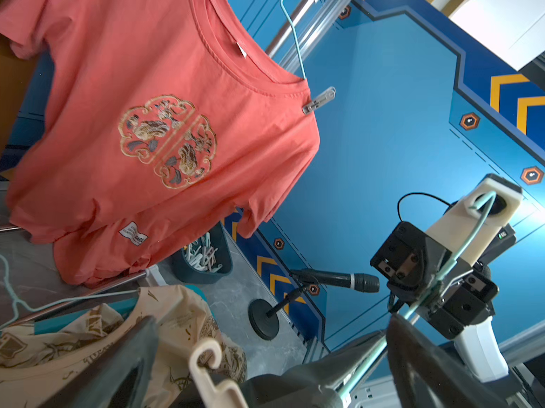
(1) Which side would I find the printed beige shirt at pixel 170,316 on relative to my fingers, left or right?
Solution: left
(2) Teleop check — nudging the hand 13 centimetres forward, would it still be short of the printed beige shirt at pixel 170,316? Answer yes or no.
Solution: yes
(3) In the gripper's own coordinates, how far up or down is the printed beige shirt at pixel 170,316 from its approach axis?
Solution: down by 29.2 centimetres
